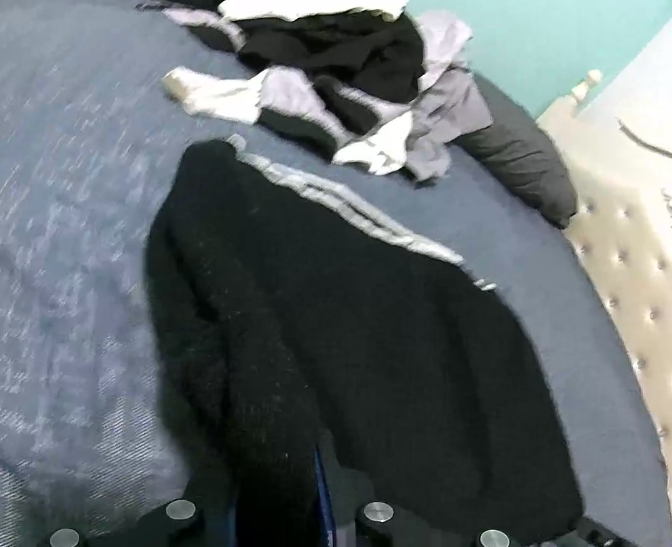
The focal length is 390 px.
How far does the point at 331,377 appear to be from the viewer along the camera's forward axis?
8.40 inches

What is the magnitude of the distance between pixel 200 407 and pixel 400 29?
24.80 inches

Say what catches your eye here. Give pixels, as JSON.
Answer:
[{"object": "cream tufted headboard", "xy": [652, 308]}]

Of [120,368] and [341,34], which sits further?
[341,34]

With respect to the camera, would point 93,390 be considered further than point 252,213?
No

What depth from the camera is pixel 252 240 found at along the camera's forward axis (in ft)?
0.761

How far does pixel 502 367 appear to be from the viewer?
34.2 cm

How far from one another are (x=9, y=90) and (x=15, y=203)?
14.9 centimetres

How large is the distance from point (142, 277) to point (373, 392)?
0.499 feet

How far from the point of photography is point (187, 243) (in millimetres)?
188

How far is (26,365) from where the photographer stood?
122mm

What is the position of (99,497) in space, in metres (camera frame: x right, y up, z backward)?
(-0.094, -0.088, -0.112)

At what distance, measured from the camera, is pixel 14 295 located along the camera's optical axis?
132 mm

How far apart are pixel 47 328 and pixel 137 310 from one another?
48 mm

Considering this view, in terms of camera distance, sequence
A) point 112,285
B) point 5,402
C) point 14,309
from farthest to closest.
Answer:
point 112,285, point 14,309, point 5,402

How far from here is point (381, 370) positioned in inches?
9.58

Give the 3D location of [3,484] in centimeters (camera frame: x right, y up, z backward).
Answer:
(-12.7, -7.7, -8.8)

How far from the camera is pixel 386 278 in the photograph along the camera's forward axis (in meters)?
0.310
